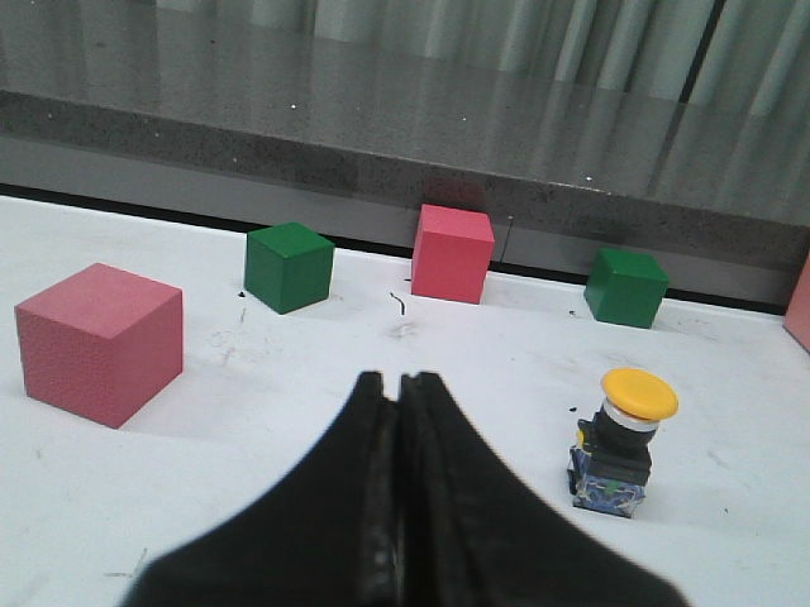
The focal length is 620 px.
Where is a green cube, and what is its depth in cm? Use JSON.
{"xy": [287, 258], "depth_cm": 44.3}
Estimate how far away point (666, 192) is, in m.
0.580
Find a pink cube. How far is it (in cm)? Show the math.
Location: (99, 334)
Opposite edges: (15, 315), (181, 369)
Size in the image = √((181 - 15)² + (369 - 315)²) = 175 px
Actual size ≈ 9.4 cm
Distance = focal length × actual size / size in the image = 620 × 9.4 / 175 = 33.3 cm
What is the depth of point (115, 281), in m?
0.355
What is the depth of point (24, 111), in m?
0.531
